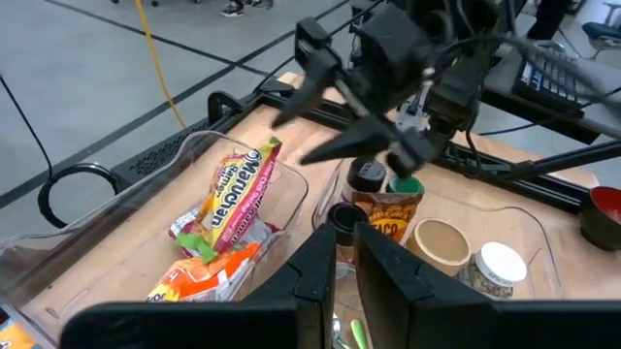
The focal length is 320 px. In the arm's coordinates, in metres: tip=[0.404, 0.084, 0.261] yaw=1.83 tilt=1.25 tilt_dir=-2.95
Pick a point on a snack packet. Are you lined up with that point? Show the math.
Snack packet: at (231, 198)
Going straight down, the gripper lands: below the picture
Gap right in the picture ≈ -0.068 m
Gap up in the picture ≈ 0.159 m
Picture right, in the arm's axes = (cos(yaw), sin(yaw)) = (cos(1.83), sin(1.83)) = (-0.256, 0.967)
Picture up, in the arm's axes = (-sin(yaw), cos(yaw)) = (-0.967, -0.256)
Move = gap right × picture right + gap up × picture up = -0.068 × (-0.256, 0.967) + 0.159 × (-0.967, -0.256) = (-0.136, -0.106) m
Goal = tip + move = (0.404, 0.084) + (-0.136, -0.106) = (0.268, -0.022) m
Length of the move = √((-0.136)² + (-0.106)²) = 0.172 m
Lined up (within 0.02 m)? 0.172 ≥ 0.02, so no
